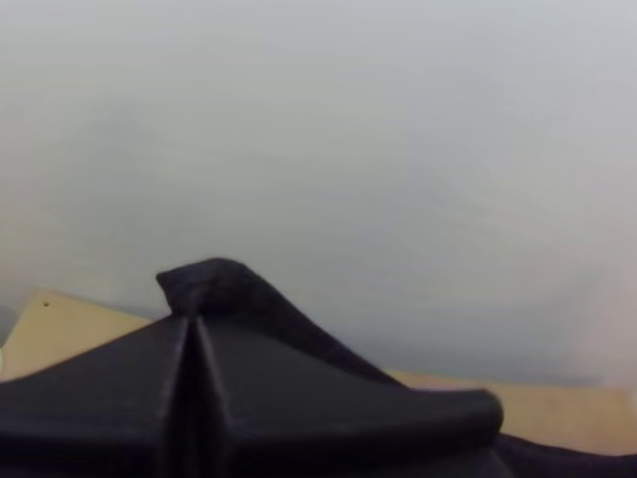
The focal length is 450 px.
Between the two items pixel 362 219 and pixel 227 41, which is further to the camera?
pixel 362 219

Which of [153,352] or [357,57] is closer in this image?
[153,352]

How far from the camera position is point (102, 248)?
0.530m

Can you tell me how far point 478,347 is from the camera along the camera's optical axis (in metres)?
0.698

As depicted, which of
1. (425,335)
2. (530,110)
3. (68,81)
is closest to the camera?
(68,81)

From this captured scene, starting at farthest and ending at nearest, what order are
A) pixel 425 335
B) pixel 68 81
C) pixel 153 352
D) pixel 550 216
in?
pixel 425 335, pixel 550 216, pixel 68 81, pixel 153 352

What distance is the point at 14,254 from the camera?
20.58 inches

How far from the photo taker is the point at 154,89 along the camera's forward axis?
0.425 meters

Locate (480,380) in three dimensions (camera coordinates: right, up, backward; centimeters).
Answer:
(29.7, -24.6, -73.5)

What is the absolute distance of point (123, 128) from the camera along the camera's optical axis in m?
0.445

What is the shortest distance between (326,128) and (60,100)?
295mm

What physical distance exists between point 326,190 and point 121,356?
1.499 ft

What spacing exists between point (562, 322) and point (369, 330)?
1.189 feet

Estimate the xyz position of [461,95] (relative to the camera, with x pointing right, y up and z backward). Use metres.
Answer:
(0.166, 0.150, -0.464)

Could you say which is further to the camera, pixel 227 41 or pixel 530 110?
pixel 530 110

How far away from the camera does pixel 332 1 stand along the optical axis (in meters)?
0.397

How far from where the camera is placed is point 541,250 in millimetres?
598

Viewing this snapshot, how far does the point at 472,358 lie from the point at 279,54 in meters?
0.565

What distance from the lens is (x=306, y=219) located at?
53.2cm

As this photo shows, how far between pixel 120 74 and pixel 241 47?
0.431ft

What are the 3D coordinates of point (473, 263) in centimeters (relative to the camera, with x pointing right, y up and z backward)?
(21.7, -3.6, -59.8)

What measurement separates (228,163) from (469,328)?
1.463 ft

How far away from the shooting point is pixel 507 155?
1.674ft
